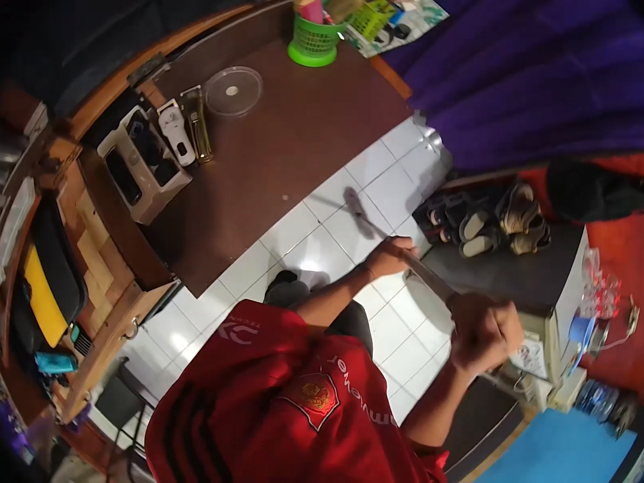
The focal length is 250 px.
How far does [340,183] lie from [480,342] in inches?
47.94

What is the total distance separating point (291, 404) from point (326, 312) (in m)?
0.24

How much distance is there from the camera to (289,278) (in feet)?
4.08

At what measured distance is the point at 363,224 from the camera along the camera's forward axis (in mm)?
1283

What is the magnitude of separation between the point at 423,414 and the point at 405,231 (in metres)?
1.22

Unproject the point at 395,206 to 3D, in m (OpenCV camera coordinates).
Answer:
(0.425, -0.205, 1.388)

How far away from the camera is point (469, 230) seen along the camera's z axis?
0.90 meters

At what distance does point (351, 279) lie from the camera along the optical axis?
45.8 centimetres

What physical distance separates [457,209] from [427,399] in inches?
38.12

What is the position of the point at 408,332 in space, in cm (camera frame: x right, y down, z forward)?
(52.0, 55.4, 135.9)

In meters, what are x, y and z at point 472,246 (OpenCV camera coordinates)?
(0.664, 0.018, 0.949)

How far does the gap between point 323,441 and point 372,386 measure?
20.9 cm

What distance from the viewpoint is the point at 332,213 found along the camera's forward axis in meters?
1.30

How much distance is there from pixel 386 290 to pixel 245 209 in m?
1.08

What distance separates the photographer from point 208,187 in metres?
0.45

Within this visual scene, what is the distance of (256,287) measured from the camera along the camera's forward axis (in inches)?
48.68

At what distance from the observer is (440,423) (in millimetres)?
243

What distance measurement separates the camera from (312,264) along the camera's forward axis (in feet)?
4.19
